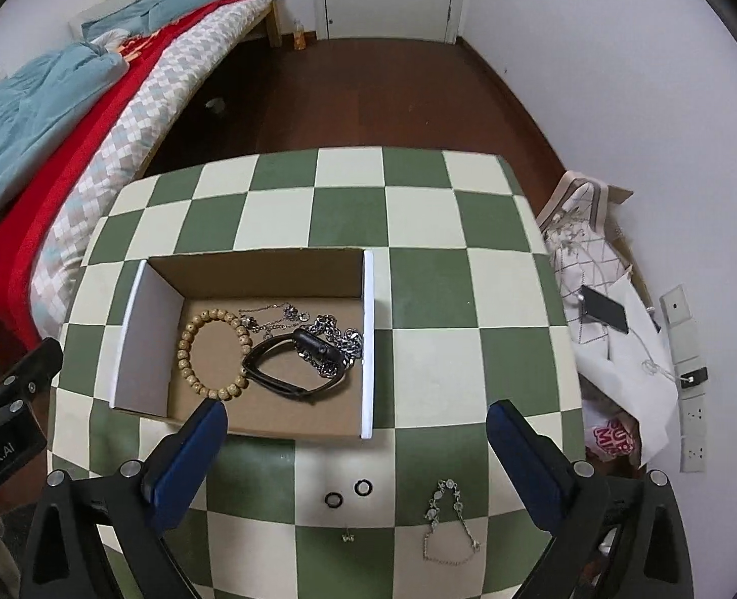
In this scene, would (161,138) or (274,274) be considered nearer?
(274,274)

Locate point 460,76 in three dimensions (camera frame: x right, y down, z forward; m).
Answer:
(0.494, -1.178, 1.283)

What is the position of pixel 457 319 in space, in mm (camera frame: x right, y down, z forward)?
(74, 16, 254)

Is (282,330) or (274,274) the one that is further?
(282,330)

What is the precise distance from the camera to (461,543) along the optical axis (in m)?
0.177

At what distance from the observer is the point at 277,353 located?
237 millimetres

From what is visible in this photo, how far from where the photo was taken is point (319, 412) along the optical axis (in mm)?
220

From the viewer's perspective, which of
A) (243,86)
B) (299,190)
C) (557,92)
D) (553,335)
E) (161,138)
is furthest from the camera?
(243,86)

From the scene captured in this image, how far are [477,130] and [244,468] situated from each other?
1292 mm

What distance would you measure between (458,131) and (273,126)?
2.318ft

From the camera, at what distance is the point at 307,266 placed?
21.6 cm

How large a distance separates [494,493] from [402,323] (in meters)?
0.160

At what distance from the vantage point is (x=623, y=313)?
1.716 feet

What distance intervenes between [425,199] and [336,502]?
28.8 cm

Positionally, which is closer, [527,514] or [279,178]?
[527,514]

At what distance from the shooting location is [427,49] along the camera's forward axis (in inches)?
56.68

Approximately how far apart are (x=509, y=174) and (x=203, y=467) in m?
0.400

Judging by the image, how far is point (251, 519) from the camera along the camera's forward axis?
0.181 metres

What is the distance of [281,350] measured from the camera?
23.7 centimetres

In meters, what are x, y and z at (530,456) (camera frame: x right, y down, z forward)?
(0.047, 0.044, 0.072)

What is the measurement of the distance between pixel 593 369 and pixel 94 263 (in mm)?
801

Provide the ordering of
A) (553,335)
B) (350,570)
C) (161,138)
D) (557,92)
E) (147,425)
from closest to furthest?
(350,570)
(147,425)
(553,335)
(161,138)
(557,92)

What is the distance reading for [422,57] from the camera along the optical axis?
1.367 meters
